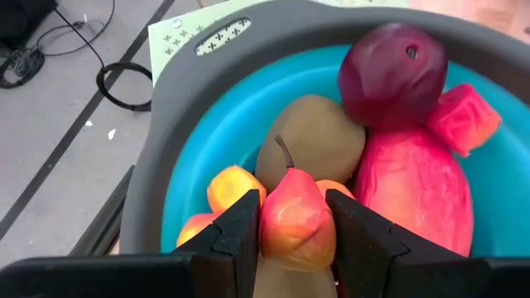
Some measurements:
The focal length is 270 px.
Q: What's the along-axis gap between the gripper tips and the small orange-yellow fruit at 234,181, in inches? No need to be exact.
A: 1in.
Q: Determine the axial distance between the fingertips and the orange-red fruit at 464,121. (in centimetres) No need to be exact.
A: 2cm forward.
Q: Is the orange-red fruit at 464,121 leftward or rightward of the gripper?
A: I'm going with right.
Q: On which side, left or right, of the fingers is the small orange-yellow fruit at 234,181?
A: From what I can see, left.
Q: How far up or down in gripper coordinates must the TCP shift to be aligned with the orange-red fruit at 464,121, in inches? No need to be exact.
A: It's 1in up in the gripper's frame.
